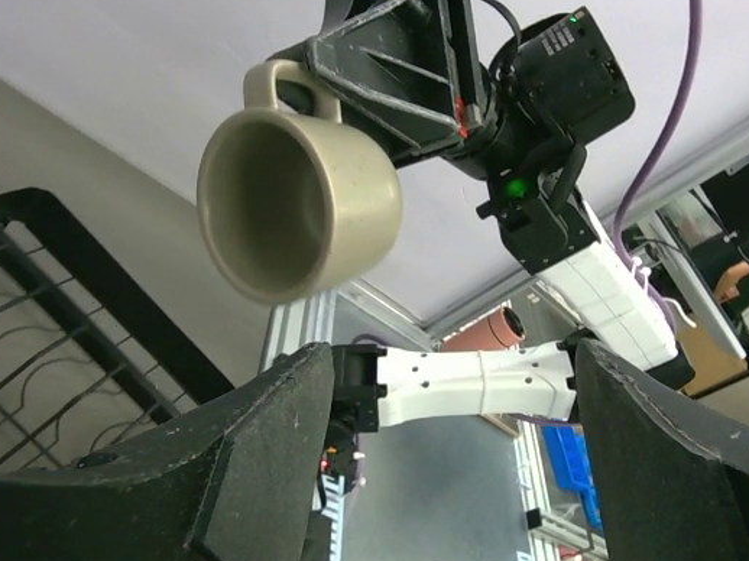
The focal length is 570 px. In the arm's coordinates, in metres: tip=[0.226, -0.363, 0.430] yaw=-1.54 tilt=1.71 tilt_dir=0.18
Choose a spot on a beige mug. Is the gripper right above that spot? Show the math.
Beige mug: pixel (298, 191)
Spot straight below the gripper: below the picture
Offset right in the picture ≈ -0.040 m
Offset up in the picture ≈ 0.091 m
Picture right, in the arm's axes = (cos(yaw), sin(yaw)) = (cos(-1.54), sin(-1.54)) = (0.031, -1.000)
Picture up, in the arm's axes = (-sin(yaw), cos(yaw)) = (1.000, 0.031)
Move = offset right · picture right + offset up · picture up = -0.040 · (0.031, -1.000) + 0.091 · (1.000, 0.031) = (0.090, 0.043) m
Target = tip + move = (0.226, -0.363) + (0.090, 0.043) = (0.316, -0.320) m
Distance to move = √(0.090² + 0.043²) = 0.100 m
Lined up (within 0.02 m)? 0.100 ≥ 0.02, so no
